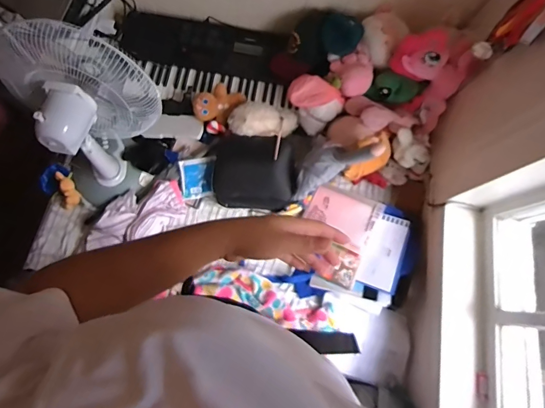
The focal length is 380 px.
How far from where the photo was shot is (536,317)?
101.2 centimetres

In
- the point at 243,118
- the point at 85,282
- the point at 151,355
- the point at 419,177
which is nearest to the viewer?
the point at 151,355

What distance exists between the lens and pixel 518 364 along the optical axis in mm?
1107

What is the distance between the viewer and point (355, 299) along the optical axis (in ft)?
4.050

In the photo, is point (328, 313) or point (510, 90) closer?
point (510, 90)

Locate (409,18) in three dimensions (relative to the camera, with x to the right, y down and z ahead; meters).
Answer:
(0.435, -0.593, 1.191)

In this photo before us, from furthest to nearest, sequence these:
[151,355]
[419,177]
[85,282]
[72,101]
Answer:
1. [419,177]
2. [72,101]
3. [85,282]
4. [151,355]

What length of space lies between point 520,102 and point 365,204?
515 mm

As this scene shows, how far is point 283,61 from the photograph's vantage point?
1.270m

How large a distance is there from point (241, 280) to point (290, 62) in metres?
0.739

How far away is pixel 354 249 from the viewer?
4.082 ft

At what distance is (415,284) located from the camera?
1289 millimetres

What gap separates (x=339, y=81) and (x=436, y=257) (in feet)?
1.996

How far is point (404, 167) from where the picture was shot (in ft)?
4.199

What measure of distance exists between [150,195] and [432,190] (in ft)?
3.000

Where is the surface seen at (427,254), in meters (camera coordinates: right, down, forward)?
(0.473, 0.151, 1.239)

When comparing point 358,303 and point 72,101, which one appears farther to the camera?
point 358,303

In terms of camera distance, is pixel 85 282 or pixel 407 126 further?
pixel 407 126

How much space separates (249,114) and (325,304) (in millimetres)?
647

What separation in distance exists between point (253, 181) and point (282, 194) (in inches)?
4.41

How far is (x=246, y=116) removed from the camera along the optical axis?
1.200m

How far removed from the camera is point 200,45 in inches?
53.00

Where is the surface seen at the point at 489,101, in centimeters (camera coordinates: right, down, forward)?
(57.0, -27.4, 102.9)
